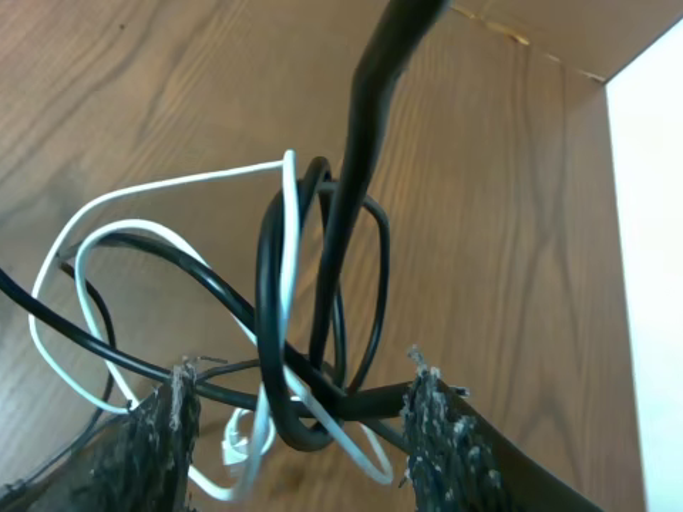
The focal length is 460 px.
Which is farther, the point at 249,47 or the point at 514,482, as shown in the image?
the point at 249,47

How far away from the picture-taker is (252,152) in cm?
45.0

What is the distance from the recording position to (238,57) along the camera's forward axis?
50.0cm

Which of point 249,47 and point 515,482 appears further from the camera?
point 249,47

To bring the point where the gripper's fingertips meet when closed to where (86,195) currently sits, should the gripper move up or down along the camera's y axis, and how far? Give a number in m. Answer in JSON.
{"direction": "up", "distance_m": 0.086}

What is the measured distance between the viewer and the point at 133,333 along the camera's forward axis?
1.108ft

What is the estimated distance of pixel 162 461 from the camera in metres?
0.069

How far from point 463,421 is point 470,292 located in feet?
1.341

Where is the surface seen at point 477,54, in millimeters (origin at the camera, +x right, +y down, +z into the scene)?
(186, -279, 658)

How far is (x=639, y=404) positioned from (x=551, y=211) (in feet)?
0.721

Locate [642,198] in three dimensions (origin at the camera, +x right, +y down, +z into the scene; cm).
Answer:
(35.4, -6.8, 58.1)

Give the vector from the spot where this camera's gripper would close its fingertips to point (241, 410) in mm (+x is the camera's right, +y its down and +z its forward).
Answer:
(-65, 81, 244)

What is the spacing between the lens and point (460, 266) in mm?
479

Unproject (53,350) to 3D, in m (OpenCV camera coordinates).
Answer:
(-0.208, 0.069, 0.313)

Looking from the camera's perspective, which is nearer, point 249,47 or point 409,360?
point 409,360

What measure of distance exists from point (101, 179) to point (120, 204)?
0.095ft

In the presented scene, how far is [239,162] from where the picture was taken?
1.441 ft

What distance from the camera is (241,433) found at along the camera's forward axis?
336mm

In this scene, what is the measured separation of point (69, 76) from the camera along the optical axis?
41.5 cm

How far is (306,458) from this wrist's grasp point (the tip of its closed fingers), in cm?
27.7

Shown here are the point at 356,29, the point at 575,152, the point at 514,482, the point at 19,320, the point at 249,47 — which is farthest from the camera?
the point at 575,152

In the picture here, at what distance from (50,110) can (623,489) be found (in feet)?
2.019

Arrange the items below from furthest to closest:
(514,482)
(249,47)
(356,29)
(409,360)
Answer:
(356,29)
(249,47)
(409,360)
(514,482)

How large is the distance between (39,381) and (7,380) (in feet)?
0.066

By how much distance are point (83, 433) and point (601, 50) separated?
0.791 meters

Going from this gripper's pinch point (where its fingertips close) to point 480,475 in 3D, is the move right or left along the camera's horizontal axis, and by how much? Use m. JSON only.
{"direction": "right", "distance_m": 0.028}

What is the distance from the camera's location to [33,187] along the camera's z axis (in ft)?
1.172
